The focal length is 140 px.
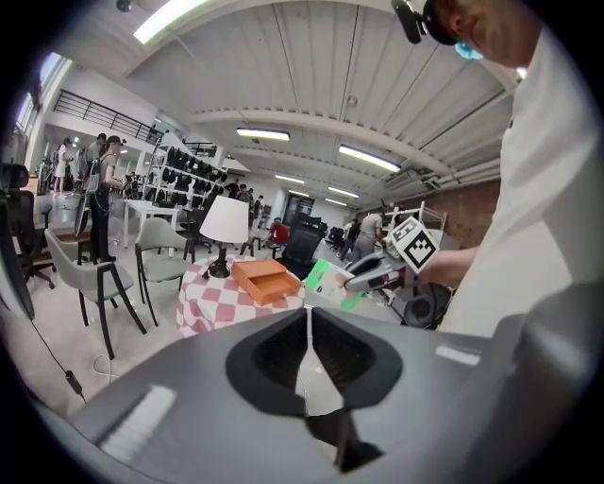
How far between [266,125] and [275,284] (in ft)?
10.721

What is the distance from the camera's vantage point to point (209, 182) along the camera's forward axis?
3.156m

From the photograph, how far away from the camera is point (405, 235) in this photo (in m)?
0.230

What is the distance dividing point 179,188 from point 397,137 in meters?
4.380

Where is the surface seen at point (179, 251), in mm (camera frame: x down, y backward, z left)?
(202, -2030, 2168)

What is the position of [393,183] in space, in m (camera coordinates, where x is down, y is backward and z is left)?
(-1.487, -3.236, -2.349)

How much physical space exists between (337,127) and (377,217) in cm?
179.9

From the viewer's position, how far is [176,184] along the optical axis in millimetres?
2294

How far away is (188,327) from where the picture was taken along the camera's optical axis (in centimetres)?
41.3

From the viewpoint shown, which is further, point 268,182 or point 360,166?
point 268,182

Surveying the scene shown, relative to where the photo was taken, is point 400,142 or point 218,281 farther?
point 400,142

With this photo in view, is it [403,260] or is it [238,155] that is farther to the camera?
[238,155]

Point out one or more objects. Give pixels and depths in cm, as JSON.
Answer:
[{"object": "package", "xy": [331, 281], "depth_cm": 29.1}, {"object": "container", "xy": [268, 281], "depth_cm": 68.7}]

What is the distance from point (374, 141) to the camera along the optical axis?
1.993 meters

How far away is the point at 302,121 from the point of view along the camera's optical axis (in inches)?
80.52

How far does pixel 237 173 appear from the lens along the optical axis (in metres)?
4.905

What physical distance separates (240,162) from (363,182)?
14.413ft

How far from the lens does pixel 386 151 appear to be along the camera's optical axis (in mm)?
2359
